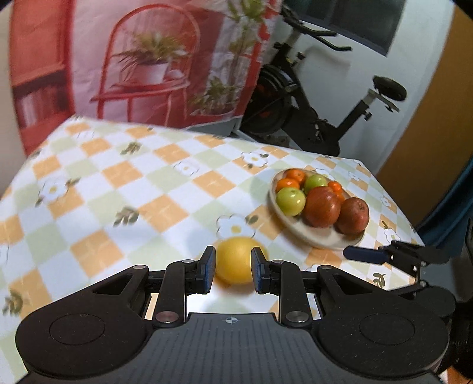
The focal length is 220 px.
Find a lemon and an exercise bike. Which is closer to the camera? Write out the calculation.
Lemon: at (233, 251), depth: about 22.3 cm
Exercise bike: at (270, 112), depth: about 133.4 cm
Depths: 22.3 < 133.4
Closer: lemon
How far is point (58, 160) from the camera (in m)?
0.31
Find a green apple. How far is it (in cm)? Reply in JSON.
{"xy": [289, 199], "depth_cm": 32.9}
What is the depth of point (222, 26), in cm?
76.4
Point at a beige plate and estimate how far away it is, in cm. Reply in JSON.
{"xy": [317, 240], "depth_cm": 32.7}
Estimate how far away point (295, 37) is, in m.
1.00
